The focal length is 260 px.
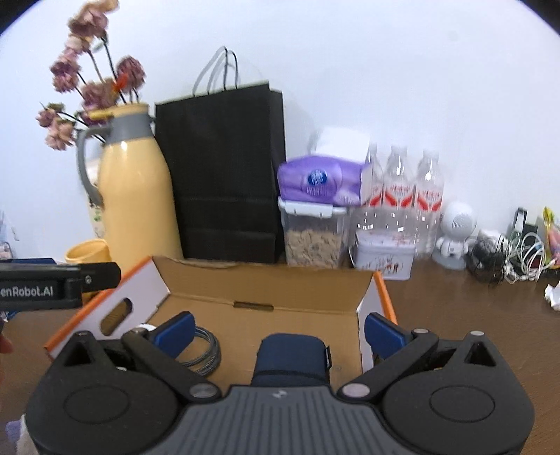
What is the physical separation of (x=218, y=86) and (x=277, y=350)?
1.730 ft

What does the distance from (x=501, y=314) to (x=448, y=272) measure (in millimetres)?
151

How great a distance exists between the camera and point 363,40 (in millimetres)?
372

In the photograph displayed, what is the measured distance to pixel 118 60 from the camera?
18.22 inches

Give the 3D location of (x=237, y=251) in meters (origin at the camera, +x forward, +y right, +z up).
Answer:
(0.491, -0.082, 0.003)

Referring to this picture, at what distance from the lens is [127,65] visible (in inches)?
12.25

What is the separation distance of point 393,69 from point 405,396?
0.555m

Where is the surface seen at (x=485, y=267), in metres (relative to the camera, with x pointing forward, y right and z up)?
(0.422, 0.430, -0.030)

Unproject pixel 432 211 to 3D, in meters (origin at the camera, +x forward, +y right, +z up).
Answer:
(0.437, 0.292, 0.080)

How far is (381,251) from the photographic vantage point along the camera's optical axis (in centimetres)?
41.2

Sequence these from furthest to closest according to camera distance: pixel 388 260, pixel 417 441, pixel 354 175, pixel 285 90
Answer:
pixel 285 90
pixel 388 260
pixel 354 175
pixel 417 441

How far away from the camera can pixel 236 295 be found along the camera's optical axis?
1.201ft

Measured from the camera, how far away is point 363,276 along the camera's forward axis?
317 mm

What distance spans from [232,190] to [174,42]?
42.8 cm

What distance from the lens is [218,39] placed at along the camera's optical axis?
420 mm

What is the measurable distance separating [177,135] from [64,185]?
63.4 cm

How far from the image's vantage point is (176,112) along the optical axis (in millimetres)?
419

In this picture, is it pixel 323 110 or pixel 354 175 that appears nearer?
pixel 354 175

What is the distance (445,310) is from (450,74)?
1.533 feet

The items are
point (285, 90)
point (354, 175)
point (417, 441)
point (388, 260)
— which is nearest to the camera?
point (417, 441)

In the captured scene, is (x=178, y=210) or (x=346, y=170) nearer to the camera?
(x=346, y=170)

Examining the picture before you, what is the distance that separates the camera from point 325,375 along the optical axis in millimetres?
216
